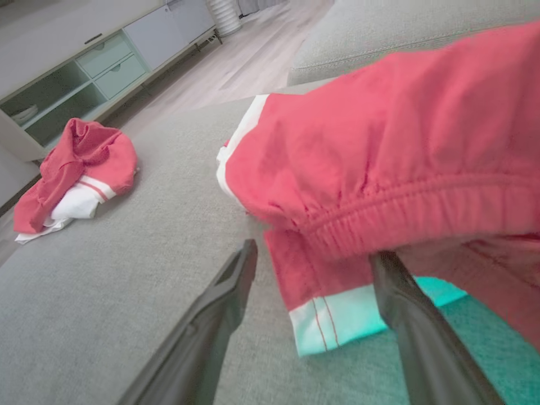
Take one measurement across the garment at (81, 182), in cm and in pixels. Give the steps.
Physical size ≈ 15.7 cm
Opposite edges: (52, 228), (116, 129)
Apparent size = √((116 − 52)² + (228 − 129)²) = 118 px
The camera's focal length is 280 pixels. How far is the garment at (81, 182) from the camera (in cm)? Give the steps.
Depth = focal length × physical size ÷ apparent size = 280 × 15.7 ÷ 118 = 37.3 cm
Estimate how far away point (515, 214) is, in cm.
7.8
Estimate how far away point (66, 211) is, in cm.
31.3
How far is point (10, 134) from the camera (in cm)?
150.8
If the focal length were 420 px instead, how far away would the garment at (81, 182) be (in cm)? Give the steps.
Depth = focal length × physical size ÷ apparent size = 420 × 15.7 ÷ 118 = 55.9 cm
